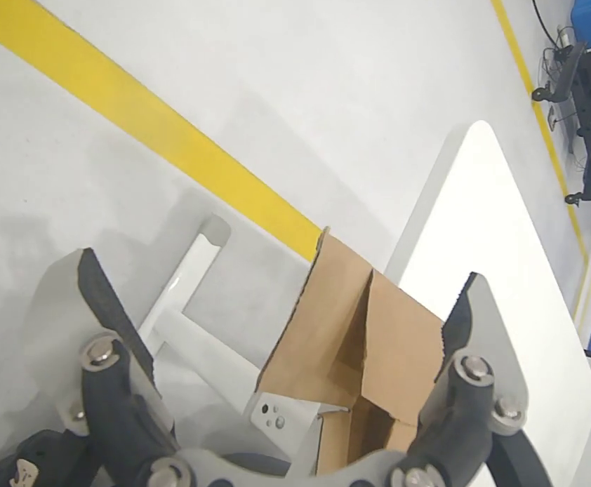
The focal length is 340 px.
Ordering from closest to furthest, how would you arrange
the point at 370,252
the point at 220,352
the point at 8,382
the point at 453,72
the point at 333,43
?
the point at 220,352
the point at 8,382
the point at 333,43
the point at 370,252
the point at 453,72

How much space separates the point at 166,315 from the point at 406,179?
0.925m

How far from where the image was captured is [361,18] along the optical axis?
1016 millimetres

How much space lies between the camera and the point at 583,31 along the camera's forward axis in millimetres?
2220

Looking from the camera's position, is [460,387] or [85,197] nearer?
[460,387]

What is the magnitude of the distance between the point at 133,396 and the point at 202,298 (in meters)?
0.716

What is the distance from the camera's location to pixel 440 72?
1283mm

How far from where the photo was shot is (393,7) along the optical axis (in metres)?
1.098

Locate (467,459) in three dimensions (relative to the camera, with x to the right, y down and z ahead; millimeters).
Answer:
(35, 43, 63)

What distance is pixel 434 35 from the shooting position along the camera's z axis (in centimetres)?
124.2

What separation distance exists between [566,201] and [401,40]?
80.50 inches

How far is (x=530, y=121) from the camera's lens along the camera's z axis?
185.2cm

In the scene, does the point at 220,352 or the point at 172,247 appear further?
the point at 172,247

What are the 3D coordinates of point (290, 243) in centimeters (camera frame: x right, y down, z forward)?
(-1.4, -0.1, 91.5)

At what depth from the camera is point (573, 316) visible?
9.315 ft

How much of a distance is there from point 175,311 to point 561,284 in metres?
2.941

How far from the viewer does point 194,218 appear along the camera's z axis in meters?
0.748

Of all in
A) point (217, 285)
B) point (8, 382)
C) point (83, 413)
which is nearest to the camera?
point (83, 413)

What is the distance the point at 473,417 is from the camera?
0.071 m

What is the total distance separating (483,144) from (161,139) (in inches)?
24.54

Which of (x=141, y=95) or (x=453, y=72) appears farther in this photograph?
(x=453, y=72)

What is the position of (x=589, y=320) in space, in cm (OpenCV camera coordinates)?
(261.2, 67.4, 282.3)

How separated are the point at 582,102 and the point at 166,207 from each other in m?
2.510
